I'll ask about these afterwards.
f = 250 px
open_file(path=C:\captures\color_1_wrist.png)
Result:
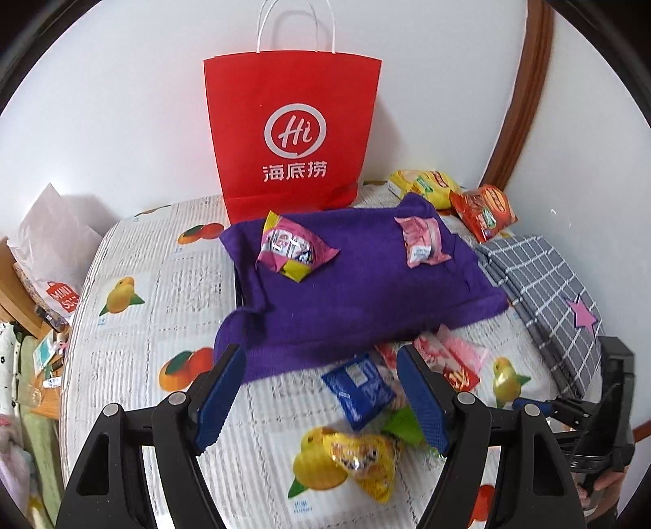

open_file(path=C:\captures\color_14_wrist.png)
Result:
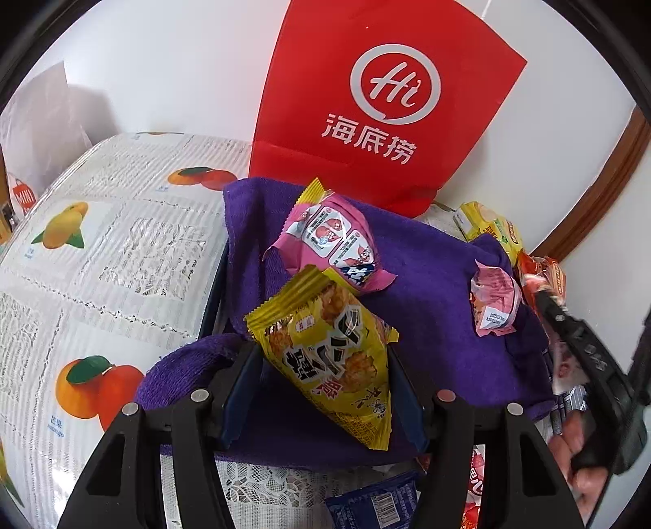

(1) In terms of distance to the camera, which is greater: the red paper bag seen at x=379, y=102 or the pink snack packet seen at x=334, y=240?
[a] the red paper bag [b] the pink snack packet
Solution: [a]
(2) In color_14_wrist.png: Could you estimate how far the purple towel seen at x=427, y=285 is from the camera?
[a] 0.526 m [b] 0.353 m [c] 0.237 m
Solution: [c]
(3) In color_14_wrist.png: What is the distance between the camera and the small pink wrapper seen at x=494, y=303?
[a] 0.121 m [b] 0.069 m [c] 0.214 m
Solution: [c]
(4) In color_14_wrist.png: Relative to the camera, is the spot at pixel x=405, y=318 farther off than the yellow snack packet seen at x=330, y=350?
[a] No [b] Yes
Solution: [b]
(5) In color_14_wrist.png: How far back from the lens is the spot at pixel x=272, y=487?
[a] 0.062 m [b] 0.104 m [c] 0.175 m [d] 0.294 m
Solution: [b]
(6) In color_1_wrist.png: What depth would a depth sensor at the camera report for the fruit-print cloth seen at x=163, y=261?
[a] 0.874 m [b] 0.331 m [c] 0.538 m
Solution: [b]
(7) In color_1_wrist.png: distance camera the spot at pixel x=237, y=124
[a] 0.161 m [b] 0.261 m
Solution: [b]
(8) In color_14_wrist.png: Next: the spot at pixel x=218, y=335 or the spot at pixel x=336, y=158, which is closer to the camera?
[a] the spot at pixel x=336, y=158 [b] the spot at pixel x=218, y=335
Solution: [b]
